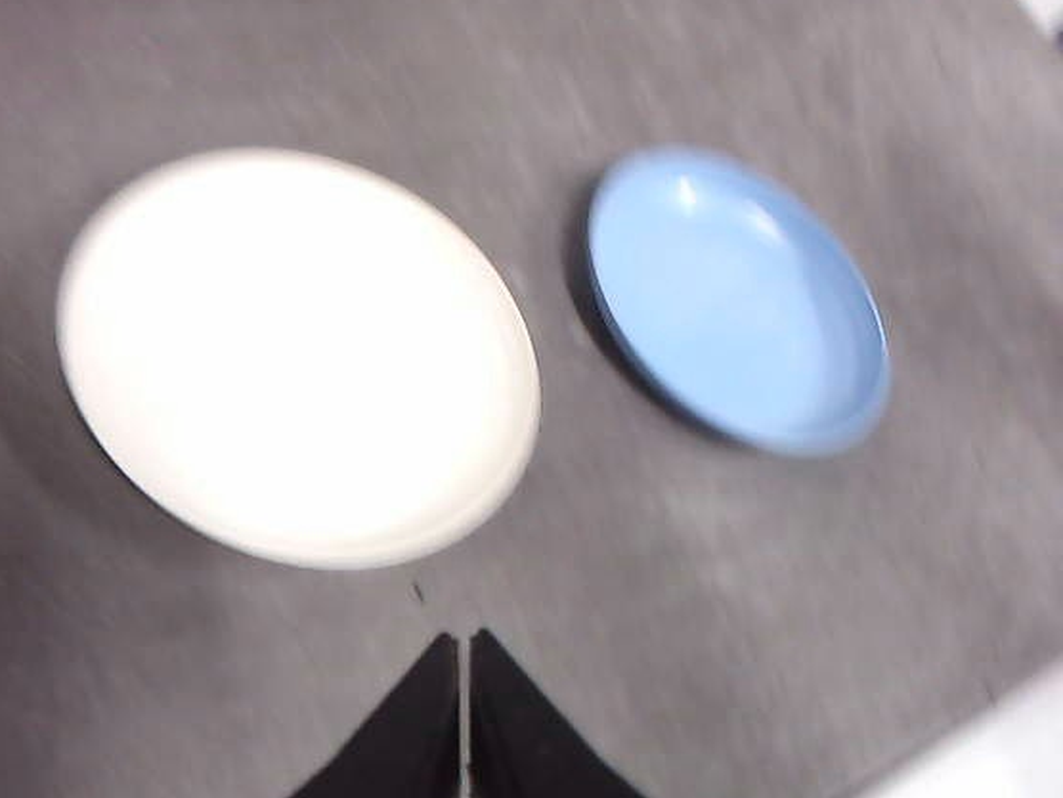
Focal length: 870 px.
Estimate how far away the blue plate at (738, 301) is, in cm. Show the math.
True size ~ 20.2 cm
Edge pixels: (605, 176), (863, 434)
Apparent size = sqrt((863 - 605)**2 + (434 - 176)**2) = 365 px
Depth = focal length * true size / apparent size = 870 * 20.2 / 365 = 48.1 cm
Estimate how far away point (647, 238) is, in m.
0.508
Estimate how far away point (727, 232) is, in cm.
54.3
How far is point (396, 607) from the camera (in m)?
0.356
